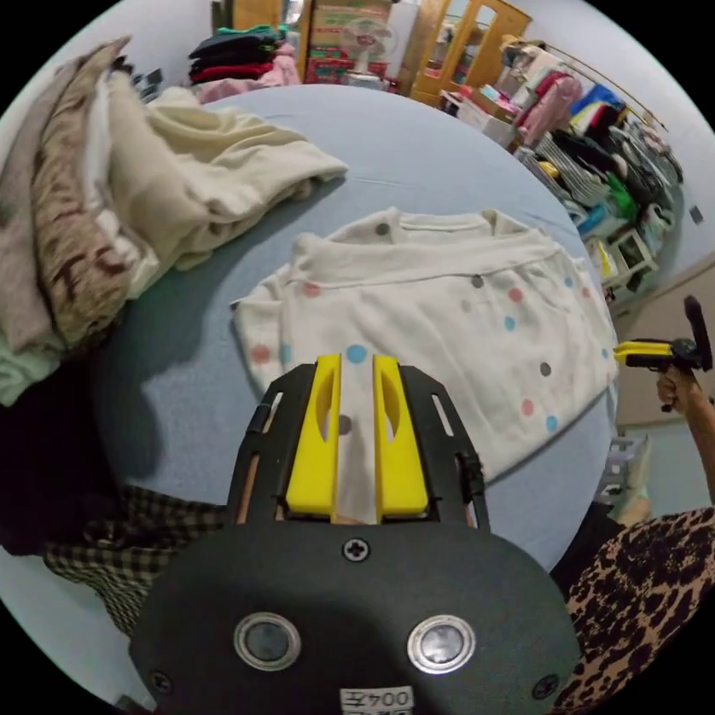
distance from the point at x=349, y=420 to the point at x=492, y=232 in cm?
~38.5 cm
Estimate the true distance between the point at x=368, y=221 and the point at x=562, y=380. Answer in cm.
I get 35.1 cm.
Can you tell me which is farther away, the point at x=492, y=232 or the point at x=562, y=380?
The point at x=492, y=232 is the farther one.
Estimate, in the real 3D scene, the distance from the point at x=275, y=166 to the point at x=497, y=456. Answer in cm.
About 45.3 cm, straight-line.
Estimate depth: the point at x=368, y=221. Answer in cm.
Depth: 28.2 cm.
